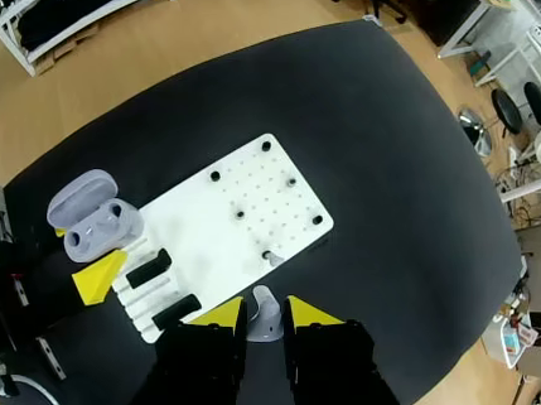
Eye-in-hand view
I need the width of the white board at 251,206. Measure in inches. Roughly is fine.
6
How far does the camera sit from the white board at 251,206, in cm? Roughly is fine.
34
